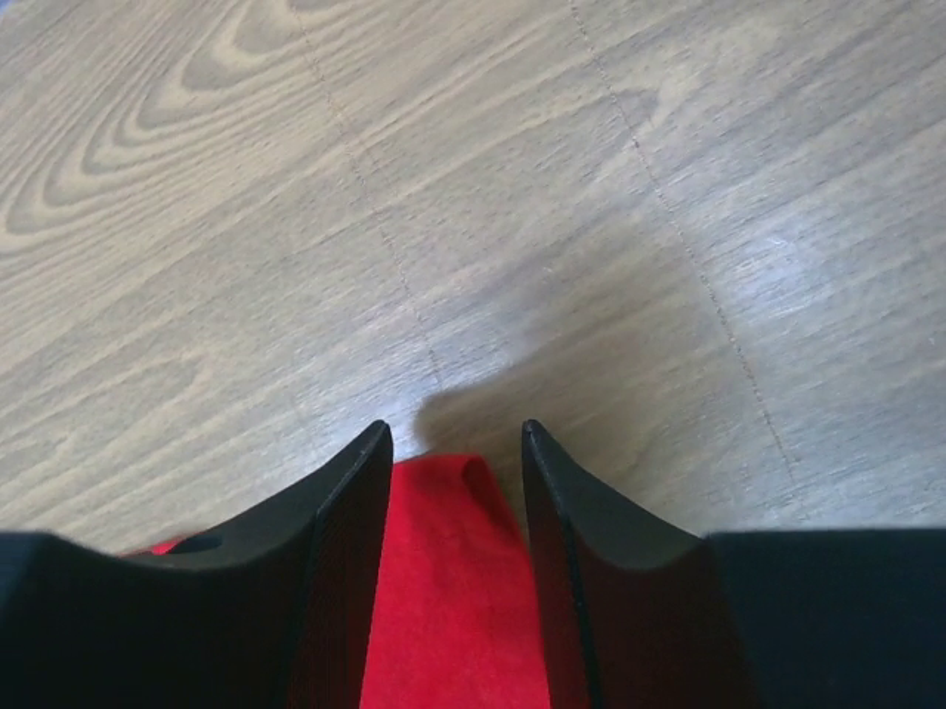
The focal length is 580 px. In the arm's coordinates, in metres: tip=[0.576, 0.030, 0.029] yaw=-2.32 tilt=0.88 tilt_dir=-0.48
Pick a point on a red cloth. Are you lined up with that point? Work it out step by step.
Red cloth: at (454, 643)
Spot straight below the gripper: (465, 428)
Error right in the picture ≈ -0.005 m
Error up in the picture ≈ -0.062 m
Picture right, in the arm's axes = (cos(yaw), sin(yaw)) = (cos(-2.32), sin(-2.32)) = (-0.681, -0.732)
Picture up, in the arm's axes = (-sin(yaw), cos(yaw)) = (0.732, -0.681)
Move = error right * picture right + error up * picture up = -0.005 * (-0.681, -0.732) + (-0.062) * (0.732, -0.681) = (-0.042, 0.046) m
New position = tip + move = (0.576, 0.030) + (-0.042, 0.046) = (0.534, 0.076) m
Length of the move = sqrt((-0.042)^2 + 0.046^2) = 0.062 m
Lined up (within 0.02 m)? 0.062 >= 0.02, so no
